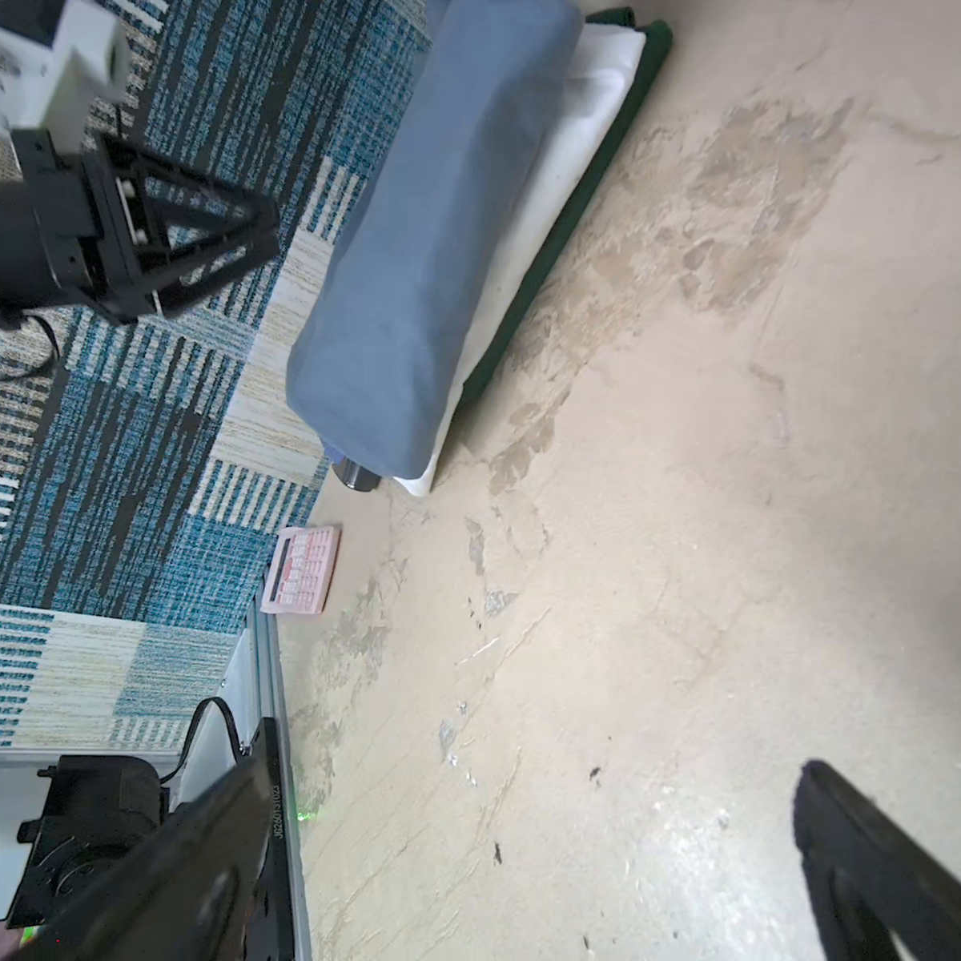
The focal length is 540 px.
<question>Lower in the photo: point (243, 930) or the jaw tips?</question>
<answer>point (243, 930)</answer>
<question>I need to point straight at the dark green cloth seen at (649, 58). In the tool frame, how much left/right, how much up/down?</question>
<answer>right 6cm / up 14cm</answer>
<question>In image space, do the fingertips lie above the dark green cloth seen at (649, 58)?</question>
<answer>no</answer>
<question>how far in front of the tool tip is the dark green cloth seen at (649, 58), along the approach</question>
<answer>28cm</answer>
